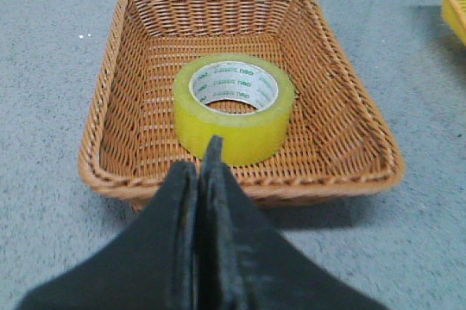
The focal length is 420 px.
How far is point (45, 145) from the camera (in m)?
0.41
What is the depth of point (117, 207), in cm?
35.4
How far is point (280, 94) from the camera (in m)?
0.37
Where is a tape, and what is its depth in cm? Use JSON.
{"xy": [249, 80], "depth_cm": 41.6}
